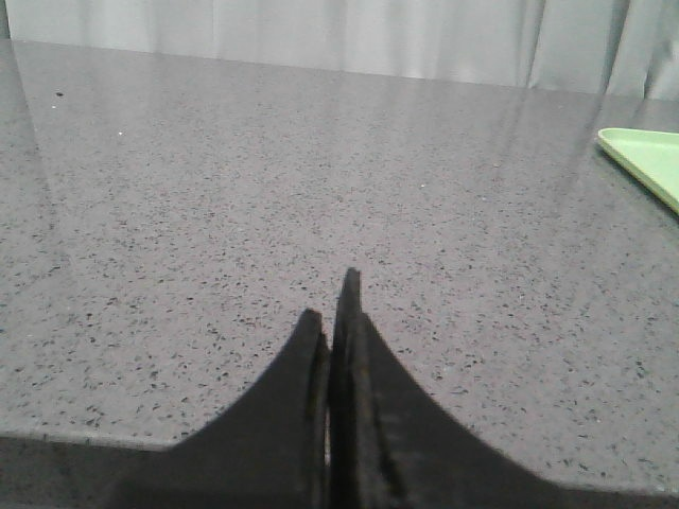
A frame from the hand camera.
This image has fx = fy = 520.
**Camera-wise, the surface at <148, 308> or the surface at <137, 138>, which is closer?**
the surface at <148, 308>

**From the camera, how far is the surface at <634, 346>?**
24.2 cm

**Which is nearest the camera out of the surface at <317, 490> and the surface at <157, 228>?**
the surface at <317, 490>

